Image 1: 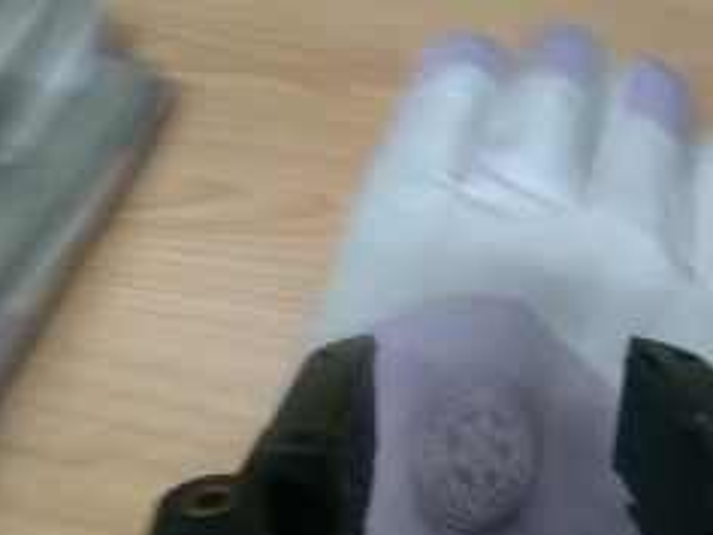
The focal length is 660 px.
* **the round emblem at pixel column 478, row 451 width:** 0.021 metres.
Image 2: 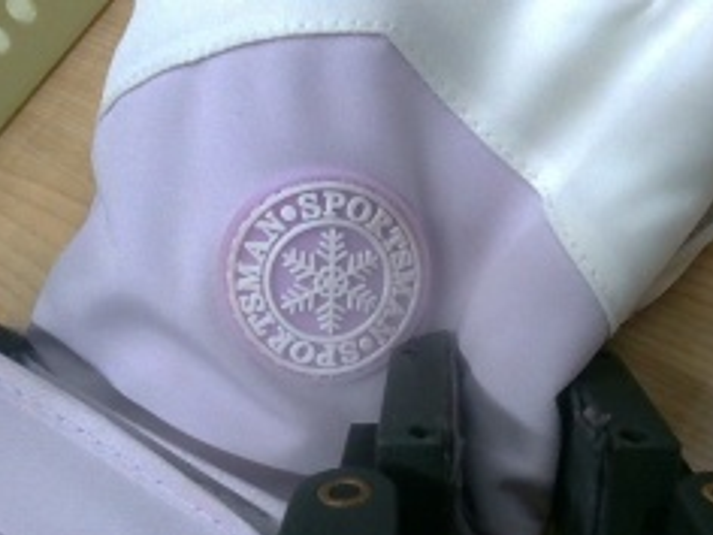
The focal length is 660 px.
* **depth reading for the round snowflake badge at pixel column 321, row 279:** 0.091 metres.
